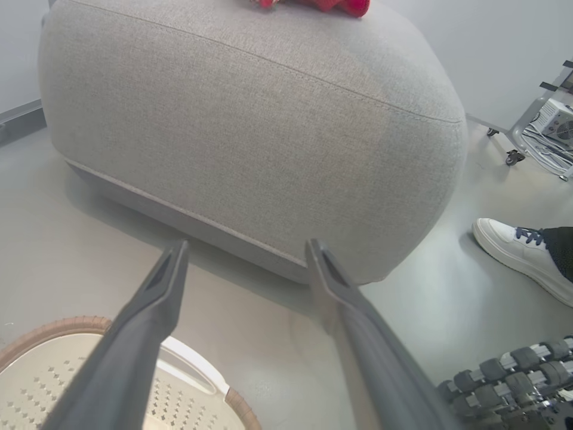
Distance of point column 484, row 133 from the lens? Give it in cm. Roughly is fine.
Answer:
137 cm, roughly.
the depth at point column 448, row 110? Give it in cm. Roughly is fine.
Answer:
That's 30 cm.
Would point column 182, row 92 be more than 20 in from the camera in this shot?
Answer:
No.
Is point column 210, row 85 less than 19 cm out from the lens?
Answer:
No.
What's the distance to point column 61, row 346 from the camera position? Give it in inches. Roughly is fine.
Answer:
Somewhere near 8 in.
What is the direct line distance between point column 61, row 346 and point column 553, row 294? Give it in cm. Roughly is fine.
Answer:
About 89 cm.
